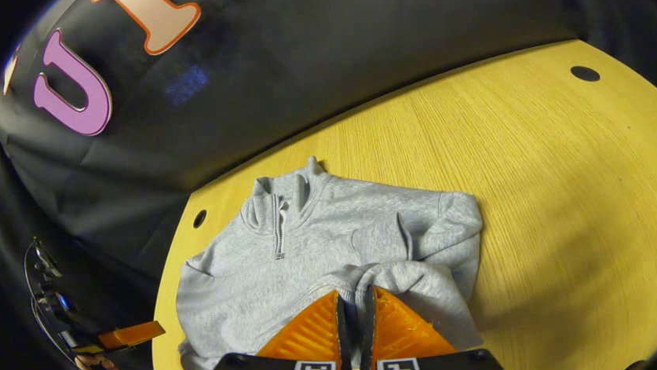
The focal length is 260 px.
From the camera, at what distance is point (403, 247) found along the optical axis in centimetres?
17.9

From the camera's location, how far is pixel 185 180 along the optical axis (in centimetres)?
59.6

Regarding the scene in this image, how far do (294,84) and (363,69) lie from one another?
4.91 inches

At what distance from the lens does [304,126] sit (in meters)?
0.51

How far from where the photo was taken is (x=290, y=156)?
0.51 metres

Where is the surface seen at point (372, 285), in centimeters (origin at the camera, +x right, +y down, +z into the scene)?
(2.5, 6.8, 13.8)

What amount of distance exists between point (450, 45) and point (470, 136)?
21.8 centimetres

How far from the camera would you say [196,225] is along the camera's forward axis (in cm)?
54.9

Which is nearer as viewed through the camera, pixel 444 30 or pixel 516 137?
pixel 516 137

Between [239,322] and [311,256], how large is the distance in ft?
0.41

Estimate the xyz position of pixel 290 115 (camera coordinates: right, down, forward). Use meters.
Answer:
(-0.078, -0.154, 0.478)

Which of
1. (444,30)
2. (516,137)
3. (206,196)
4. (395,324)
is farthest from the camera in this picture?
(206,196)

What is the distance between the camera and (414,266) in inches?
5.58

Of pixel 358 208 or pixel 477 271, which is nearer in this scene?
pixel 477 271

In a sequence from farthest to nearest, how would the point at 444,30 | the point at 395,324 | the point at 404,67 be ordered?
the point at 404,67, the point at 444,30, the point at 395,324

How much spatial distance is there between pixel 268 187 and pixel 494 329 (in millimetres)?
399

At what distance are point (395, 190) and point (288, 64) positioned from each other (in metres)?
0.29

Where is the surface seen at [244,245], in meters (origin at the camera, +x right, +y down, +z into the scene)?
(-0.130, 0.104, 0.361)

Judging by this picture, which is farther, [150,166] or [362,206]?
[150,166]

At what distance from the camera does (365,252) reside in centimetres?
20.2

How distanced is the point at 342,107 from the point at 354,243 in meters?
0.35

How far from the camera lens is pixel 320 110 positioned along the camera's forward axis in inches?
18.72

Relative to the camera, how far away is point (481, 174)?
0.812 feet
